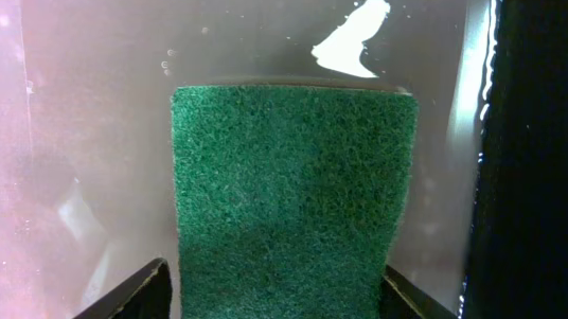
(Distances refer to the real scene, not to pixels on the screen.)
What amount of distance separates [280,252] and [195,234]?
2.0cm

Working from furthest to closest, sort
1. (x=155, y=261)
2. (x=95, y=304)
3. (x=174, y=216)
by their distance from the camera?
1. (x=174, y=216)
2. (x=155, y=261)
3. (x=95, y=304)

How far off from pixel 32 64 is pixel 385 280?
0.407ft

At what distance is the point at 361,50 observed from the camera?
10.0cm

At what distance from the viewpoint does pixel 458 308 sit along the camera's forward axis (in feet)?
0.363

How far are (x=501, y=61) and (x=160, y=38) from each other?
98 mm

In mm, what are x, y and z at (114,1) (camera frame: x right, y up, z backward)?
(-52, 49, -102)

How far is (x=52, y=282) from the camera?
12.0 centimetres

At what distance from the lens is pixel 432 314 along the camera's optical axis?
0.217ft

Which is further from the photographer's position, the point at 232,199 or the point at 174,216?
the point at 174,216

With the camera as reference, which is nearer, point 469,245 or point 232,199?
point 232,199

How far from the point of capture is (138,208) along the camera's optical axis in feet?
0.371

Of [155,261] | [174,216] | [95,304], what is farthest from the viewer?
[174,216]

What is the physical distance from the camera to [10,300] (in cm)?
12.2

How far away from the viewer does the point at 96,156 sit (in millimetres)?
111

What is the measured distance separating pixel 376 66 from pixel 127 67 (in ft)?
0.250

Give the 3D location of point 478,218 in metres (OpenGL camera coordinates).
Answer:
(0.057, -0.017, -0.104)

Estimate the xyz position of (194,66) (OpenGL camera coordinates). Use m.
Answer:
(-0.028, 0.029, -0.104)

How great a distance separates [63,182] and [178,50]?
0.199ft

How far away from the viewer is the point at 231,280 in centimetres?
8.2

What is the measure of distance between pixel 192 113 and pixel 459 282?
0.095 metres

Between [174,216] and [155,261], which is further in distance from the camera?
[174,216]

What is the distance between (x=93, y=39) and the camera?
104 mm
